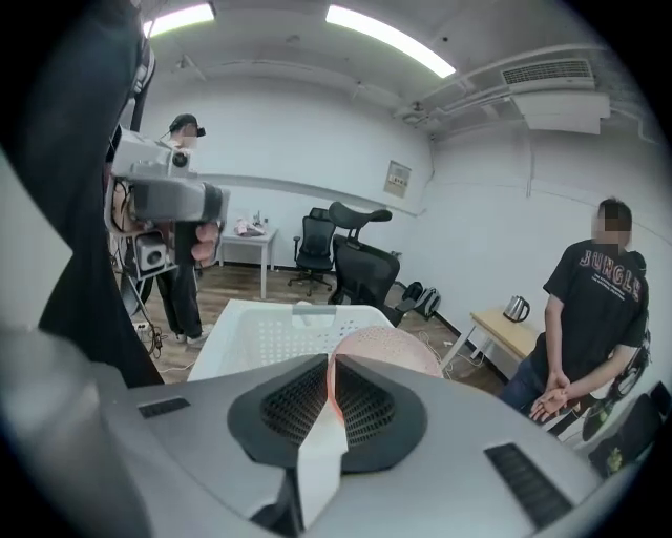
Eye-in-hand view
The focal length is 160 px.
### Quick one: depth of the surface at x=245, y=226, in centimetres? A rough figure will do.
Its depth is about 157 cm.

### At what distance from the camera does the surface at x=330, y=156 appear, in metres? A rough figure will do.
It's 2.11 m away.

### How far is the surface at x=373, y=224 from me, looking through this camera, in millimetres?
It's roughly 2795 mm from the lens.

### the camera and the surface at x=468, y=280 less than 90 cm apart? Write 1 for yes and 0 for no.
0

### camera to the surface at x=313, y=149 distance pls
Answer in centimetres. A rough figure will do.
Depth: 202 cm.

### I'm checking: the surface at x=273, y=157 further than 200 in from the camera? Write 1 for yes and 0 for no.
0

